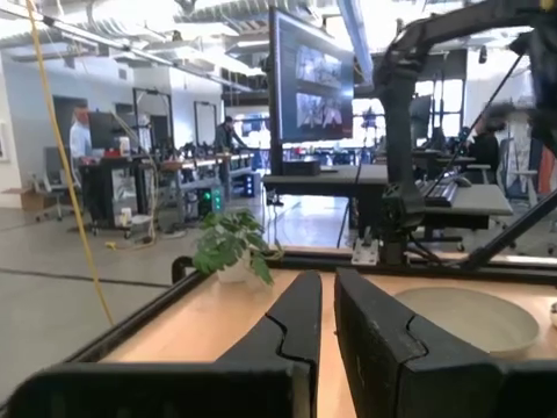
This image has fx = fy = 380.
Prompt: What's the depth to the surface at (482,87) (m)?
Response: Approximately 4.091 meters.

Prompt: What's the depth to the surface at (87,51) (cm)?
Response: It's 503.9 centimeters away.

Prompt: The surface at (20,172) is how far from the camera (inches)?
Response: It's roughly 211.3 inches from the lens.

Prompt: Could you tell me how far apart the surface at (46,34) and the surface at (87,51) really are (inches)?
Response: Straight line: 19.3 inches.

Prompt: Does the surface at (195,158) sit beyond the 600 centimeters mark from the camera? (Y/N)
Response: N

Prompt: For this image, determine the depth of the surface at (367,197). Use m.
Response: Its depth is about 1.180 meters.

